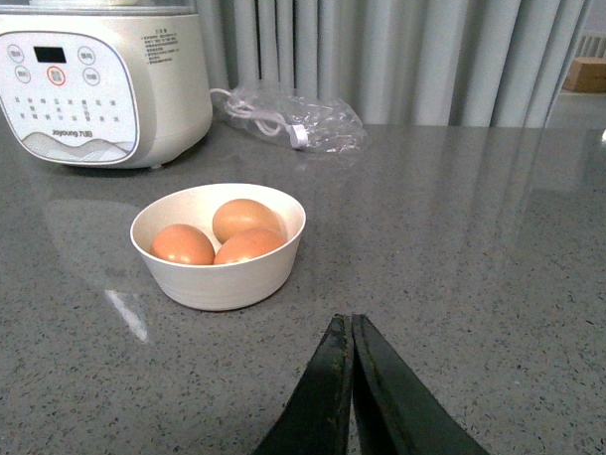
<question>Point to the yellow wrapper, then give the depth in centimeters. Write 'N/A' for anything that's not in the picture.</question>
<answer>N/A</answer>
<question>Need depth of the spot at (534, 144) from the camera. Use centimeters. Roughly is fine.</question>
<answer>approx. 58 centimeters</answer>
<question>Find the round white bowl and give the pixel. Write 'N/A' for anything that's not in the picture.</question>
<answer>(220, 281)</answer>
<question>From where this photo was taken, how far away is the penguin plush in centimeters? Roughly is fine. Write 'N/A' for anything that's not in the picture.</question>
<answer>N/A</answer>
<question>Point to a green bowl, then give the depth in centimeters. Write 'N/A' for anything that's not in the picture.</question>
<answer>N/A</answer>
